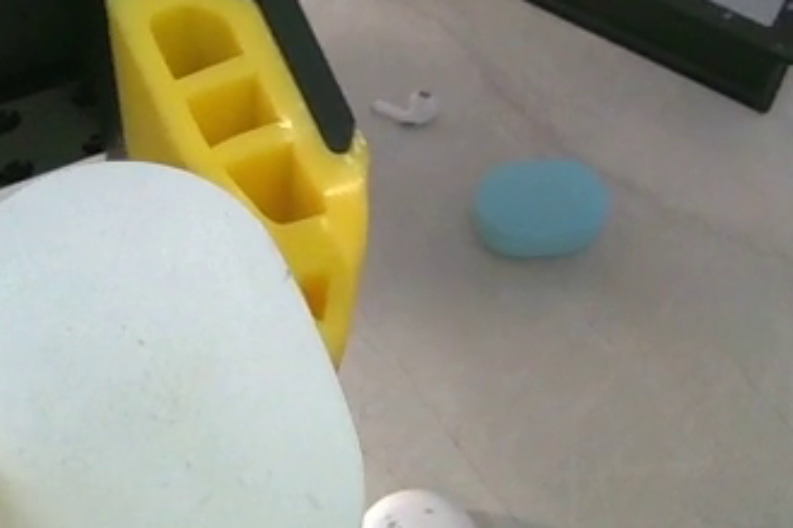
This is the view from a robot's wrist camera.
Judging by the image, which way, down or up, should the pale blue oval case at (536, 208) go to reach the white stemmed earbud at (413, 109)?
Up

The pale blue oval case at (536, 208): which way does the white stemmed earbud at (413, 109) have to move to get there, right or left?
Right

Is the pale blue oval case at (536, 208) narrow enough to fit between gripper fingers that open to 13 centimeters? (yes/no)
Yes

